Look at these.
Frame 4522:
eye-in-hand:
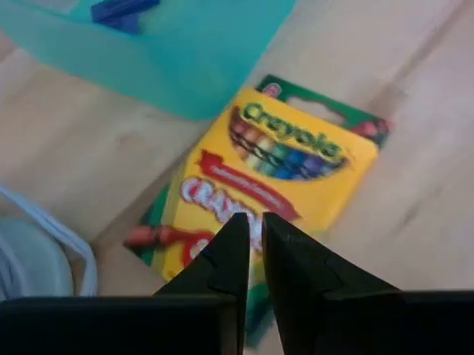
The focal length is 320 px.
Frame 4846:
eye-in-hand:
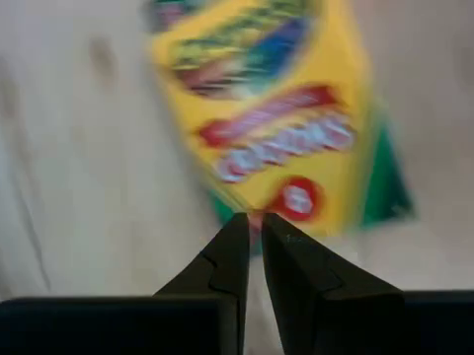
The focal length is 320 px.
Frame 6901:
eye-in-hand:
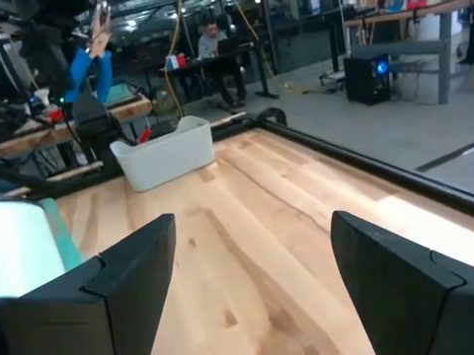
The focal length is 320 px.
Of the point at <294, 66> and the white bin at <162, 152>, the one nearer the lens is the white bin at <162, 152>.
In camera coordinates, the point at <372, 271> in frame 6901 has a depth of 3.3 in.
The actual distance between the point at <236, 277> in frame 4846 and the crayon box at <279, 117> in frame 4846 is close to 2.7 in.
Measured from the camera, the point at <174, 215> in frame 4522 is 5.7 in away.
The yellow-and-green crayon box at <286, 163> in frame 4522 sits 5.6 in from the camera.
